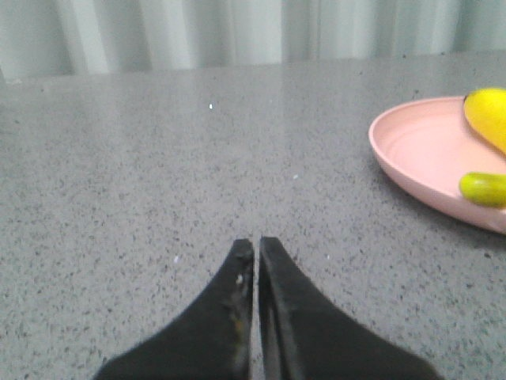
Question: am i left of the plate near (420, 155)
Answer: Yes

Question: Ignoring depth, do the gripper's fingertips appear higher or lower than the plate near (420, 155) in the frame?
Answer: In the frame, the gripper's fingertips appear lower than the plate near (420, 155).

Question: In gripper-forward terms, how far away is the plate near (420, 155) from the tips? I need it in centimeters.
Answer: About 20.8 centimeters along the axis.

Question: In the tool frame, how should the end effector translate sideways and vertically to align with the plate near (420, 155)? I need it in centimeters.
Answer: It's 14.0 centimeters to the right and 2.7 centimeters down.

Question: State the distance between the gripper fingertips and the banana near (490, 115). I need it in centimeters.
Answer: 29.2 centimeters from the fingertips.

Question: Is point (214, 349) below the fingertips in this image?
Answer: Yes.

